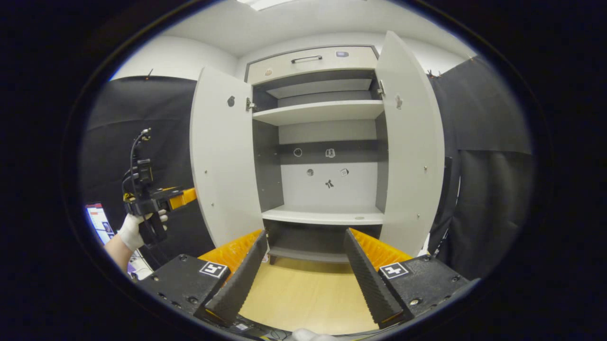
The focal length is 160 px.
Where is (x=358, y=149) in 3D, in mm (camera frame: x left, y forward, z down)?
(-273, 733, -143)

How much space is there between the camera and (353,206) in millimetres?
770

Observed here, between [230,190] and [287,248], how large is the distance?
487 mm

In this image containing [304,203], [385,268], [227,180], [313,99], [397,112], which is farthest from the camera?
[304,203]

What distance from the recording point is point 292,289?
507 mm

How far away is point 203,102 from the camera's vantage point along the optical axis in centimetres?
29.4

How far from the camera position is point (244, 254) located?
0.319 ft

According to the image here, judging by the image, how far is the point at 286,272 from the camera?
63.8 cm

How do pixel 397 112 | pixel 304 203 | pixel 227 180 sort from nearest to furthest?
1. pixel 397 112
2. pixel 227 180
3. pixel 304 203

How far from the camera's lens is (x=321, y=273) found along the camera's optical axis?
61.2cm

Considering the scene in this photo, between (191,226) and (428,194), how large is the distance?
1.529m

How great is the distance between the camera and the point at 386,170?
51.8 centimetres

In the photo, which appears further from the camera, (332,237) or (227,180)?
(332,237)

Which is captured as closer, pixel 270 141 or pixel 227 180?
pixel 227 180

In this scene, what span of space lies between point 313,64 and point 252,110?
1.013 feet

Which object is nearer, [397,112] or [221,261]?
[221,261]

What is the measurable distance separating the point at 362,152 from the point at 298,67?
54.3 cm

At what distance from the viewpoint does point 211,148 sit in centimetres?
34.8

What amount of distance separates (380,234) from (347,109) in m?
0.543

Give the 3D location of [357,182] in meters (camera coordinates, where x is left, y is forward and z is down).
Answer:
(-0.281, 0.771, 0.048)

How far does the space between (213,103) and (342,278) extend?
928mm

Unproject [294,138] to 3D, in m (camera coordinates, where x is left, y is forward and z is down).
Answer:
(0.056, 0.796, -0.218)

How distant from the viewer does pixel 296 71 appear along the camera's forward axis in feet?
1.415
